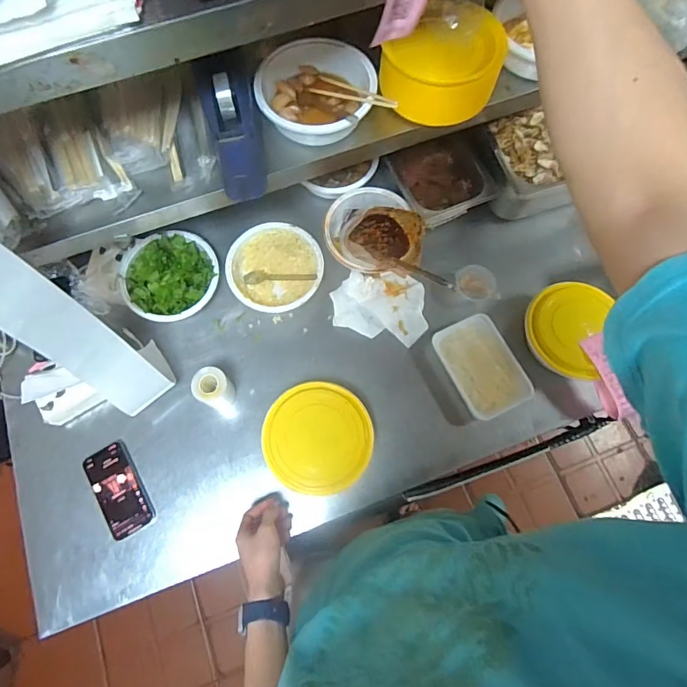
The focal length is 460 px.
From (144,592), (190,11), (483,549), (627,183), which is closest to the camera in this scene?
(627,183)

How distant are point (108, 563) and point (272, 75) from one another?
31.53 inches

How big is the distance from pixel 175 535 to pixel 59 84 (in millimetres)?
640

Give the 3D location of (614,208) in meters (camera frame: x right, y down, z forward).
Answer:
(0.182, -0.093, 0.317)

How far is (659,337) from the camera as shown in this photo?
0.875 ft

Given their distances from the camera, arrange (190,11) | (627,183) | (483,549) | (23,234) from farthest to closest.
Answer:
1. (23,234)
2. (190,11)
3. (483,549)
4. (627,183)

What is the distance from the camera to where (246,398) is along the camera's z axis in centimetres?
79.2

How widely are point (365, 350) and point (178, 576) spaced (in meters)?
0.47

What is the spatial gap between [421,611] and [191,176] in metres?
0.59

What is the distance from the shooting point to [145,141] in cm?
63.0

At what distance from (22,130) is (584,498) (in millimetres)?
1727

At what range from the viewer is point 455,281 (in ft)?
2.76

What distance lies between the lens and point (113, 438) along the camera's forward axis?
2.516ft

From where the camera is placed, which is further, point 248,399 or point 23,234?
point 248,399

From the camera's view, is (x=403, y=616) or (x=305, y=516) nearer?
(x=403, y=616)

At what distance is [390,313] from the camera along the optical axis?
834 millimetres

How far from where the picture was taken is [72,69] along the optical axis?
40.7 cm

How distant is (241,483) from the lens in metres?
0.76

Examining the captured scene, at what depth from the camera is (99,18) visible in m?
0.39

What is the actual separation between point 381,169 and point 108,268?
554 mm

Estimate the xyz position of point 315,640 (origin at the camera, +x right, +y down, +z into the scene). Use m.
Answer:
(-0.027, 0.263, 0.420)

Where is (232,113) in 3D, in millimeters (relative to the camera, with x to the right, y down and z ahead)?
(-148, -303, 581)
